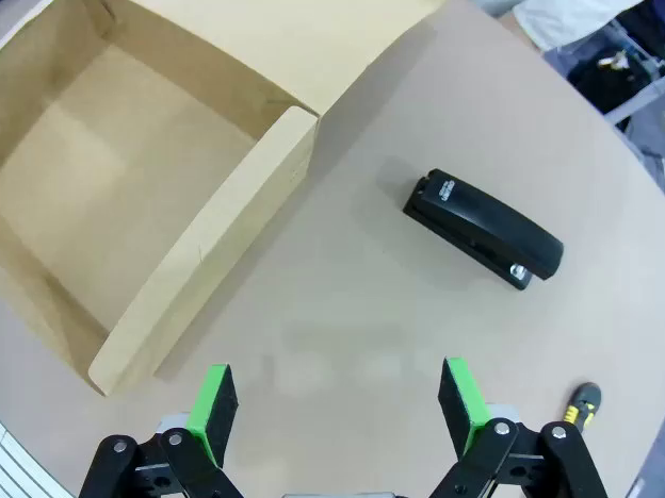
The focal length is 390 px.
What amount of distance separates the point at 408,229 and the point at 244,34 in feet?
0.575

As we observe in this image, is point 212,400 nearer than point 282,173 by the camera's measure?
Yes

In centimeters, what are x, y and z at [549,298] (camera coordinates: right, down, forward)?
(18.4, 4.1, 28.9)

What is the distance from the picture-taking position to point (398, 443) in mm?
250

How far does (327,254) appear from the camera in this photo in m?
0.267

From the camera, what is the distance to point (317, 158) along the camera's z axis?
279 mm

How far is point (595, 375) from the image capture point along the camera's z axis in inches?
11.21

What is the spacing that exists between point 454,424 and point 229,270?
18.5cm

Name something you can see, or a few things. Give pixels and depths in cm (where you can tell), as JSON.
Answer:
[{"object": "box", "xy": [220, 252]}, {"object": "black stapler", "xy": [483, 229], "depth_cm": 24.3}]

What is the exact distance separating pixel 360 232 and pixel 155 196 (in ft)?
0.496

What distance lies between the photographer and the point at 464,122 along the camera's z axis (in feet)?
1.002

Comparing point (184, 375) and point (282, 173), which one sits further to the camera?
point (184, 375)

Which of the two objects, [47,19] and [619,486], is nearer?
[47,19]

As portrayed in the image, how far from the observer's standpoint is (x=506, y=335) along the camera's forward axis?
0.277 meters

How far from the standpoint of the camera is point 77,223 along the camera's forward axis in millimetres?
243

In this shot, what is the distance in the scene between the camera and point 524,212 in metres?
0.299

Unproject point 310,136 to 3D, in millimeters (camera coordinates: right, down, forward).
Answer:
(-12, -62, 206)

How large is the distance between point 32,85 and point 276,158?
0.242m
